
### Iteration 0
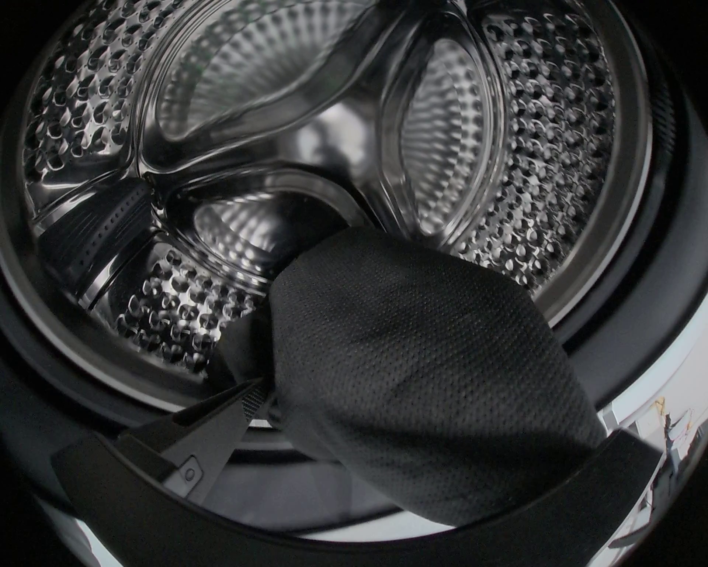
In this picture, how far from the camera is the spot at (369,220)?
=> approximately 249 mm
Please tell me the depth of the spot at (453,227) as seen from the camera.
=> approximately 314 mm

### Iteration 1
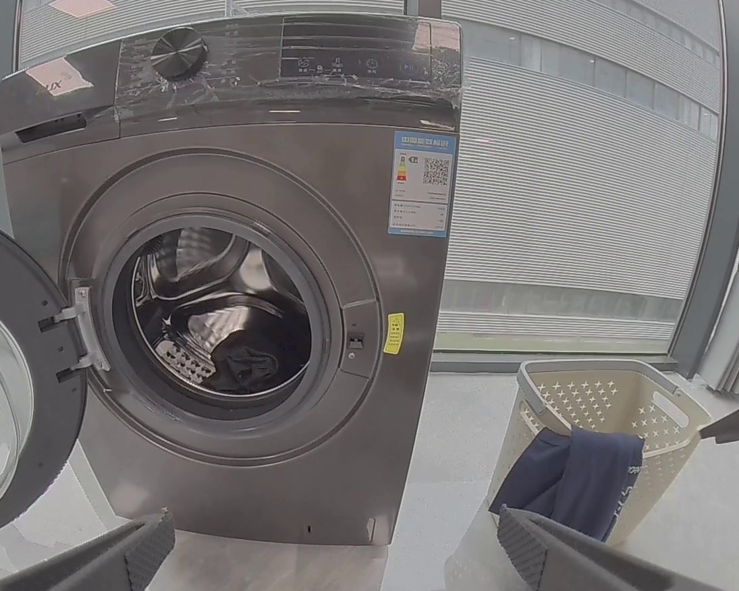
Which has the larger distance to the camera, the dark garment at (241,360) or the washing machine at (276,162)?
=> the dark garment
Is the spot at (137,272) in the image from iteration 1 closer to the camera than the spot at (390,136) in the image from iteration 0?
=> no

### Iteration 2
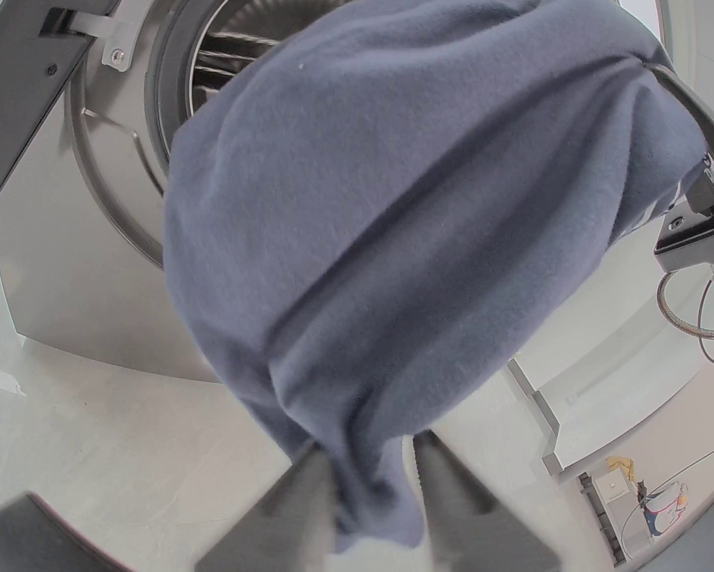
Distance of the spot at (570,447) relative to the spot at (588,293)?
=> approximately 1305 mm
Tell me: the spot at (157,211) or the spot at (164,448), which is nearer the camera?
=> the spot at (157,211)
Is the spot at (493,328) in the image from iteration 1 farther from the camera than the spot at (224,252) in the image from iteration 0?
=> yes
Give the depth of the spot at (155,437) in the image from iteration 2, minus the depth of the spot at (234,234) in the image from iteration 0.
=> 41 mm
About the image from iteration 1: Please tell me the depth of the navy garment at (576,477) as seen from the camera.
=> approximately 428 mm
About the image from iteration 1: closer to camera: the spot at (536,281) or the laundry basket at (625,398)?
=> the laundry basket at (625,398)
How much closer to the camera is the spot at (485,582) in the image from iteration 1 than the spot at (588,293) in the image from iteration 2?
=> 1189 mm
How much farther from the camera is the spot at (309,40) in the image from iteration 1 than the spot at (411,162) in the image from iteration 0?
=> 105 mm
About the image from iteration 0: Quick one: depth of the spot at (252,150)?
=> approximately 162 mm
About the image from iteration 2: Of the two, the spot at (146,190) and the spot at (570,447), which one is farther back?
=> the spot at (570,447)
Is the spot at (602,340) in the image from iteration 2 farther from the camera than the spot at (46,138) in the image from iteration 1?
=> yes
